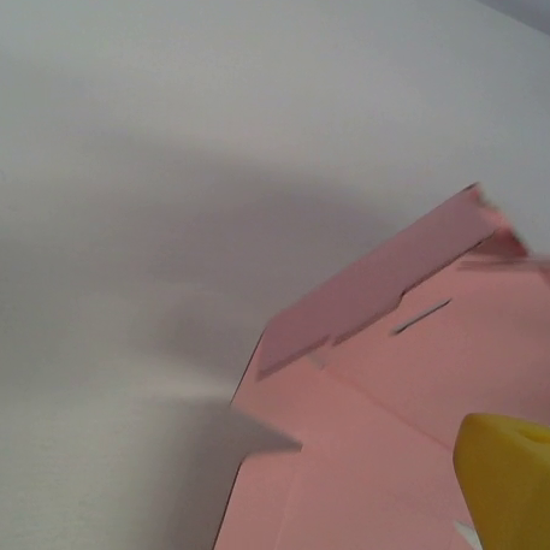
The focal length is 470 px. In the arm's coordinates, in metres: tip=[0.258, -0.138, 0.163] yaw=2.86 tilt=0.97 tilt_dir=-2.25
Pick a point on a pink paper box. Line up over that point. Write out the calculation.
Pink paper box: at (364, 495)
Where the gripper would land: (68, 452)
Gap right in the image ≈ 0.165 m
Gap up in the image ≈ -0.021 m
Image right, in the arm's axes = (cos(yaw), sin(yaw)) = (cos(2.86), sin(2.86)) = (-0.961, 0.278)
Image up, in the arm's axes = (-sin(yaw), cos(yaw)) = (-0.278, -0.961)
Move = gap right × image right + gap up × image up = 0.165 × (-0.961, 0.278) + (-0.021) × (-0.278, -0.961) = (-0.153, 0.066) m
New position = tip + move = (0.258, -0.138) + (-0.153, 0.066) = (0.105, -0.072) m
Length of the move = √((-0.153)² + 0.066²) = 0.167 m
Lined up before moving (within 0.02 m)? 0.167 ≥ 0.02, so no
